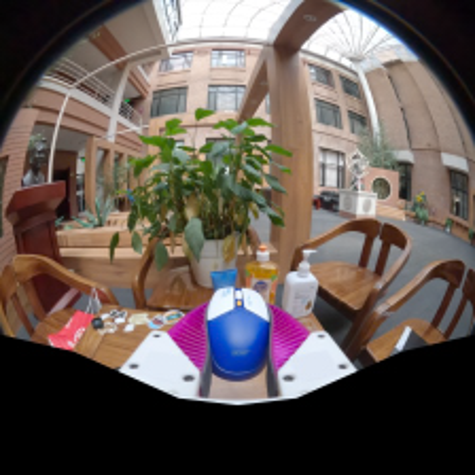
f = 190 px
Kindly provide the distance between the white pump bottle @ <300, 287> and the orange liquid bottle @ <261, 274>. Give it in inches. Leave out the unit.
4.5
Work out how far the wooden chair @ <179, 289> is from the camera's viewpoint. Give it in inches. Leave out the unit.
36.4
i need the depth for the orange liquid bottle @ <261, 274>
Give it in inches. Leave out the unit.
16.6
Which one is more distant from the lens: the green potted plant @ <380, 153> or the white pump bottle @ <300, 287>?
green potted plant
